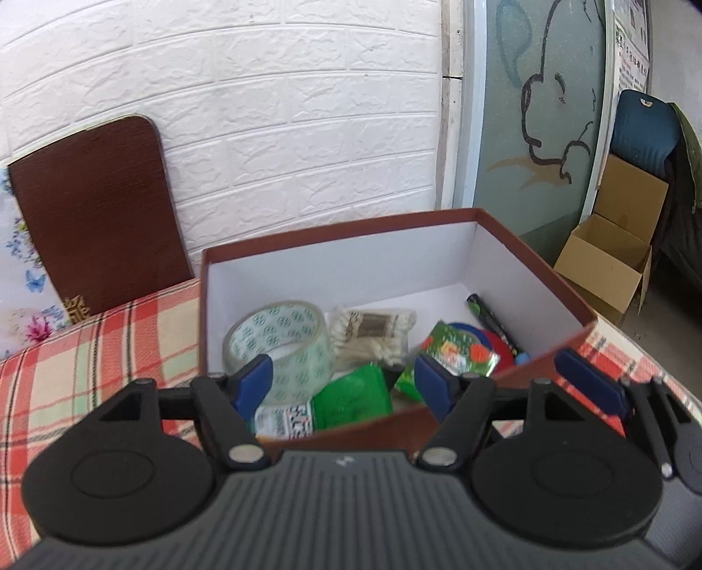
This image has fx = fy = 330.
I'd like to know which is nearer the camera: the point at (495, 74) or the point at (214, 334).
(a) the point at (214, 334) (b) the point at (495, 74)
a

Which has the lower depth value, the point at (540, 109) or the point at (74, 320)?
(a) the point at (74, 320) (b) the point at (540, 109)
a

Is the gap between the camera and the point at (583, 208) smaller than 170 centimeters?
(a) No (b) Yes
b

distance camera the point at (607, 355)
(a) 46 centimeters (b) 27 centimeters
b

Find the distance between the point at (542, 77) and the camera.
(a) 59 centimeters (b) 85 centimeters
a

